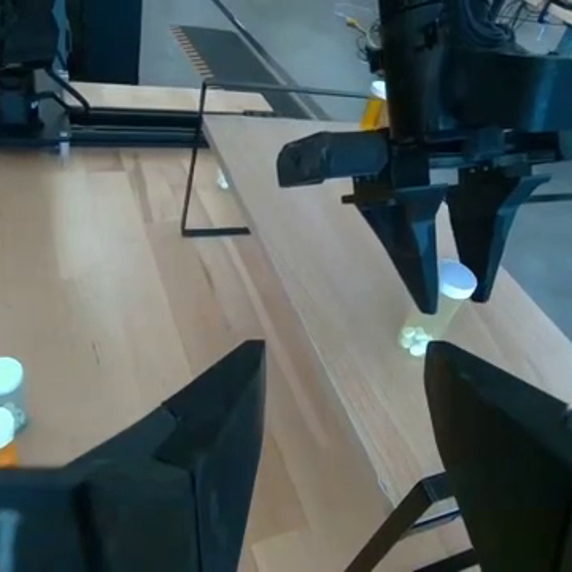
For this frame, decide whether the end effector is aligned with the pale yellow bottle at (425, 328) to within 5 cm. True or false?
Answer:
False.
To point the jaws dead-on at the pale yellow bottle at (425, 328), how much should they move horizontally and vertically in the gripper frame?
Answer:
7.1 cm to the right / 8.3 cm down.
